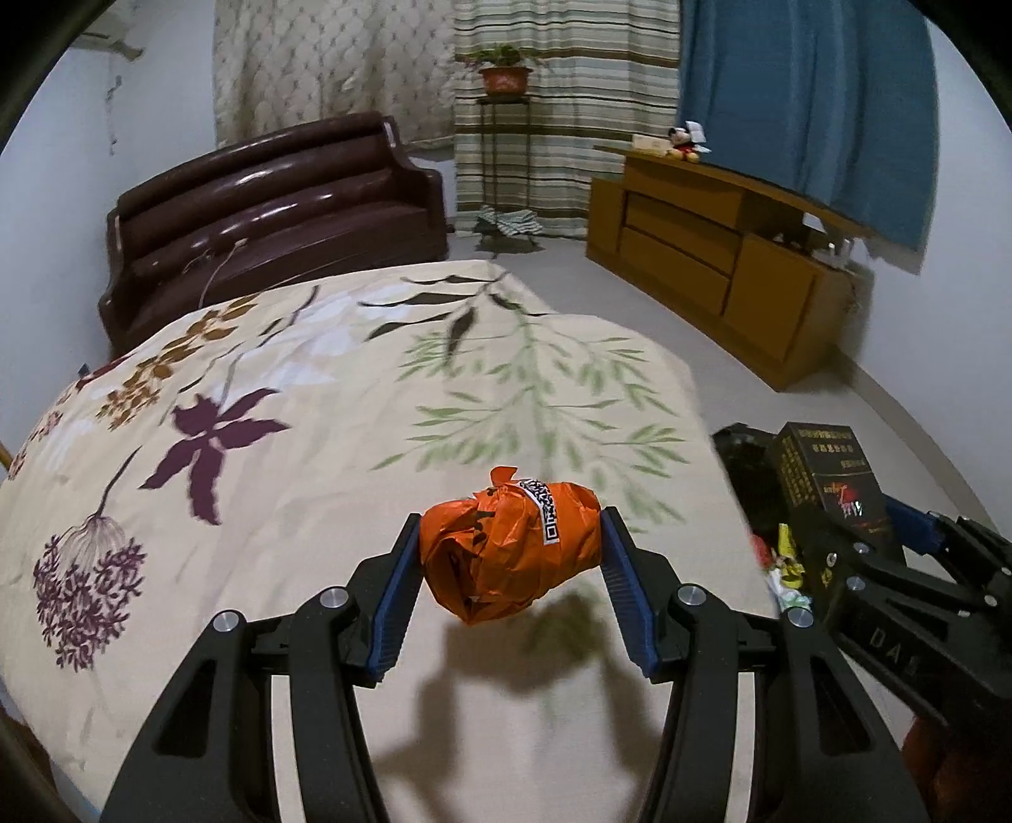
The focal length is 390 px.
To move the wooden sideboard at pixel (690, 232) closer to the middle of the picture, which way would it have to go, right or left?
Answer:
left
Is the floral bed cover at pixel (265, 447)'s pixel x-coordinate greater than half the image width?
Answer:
no
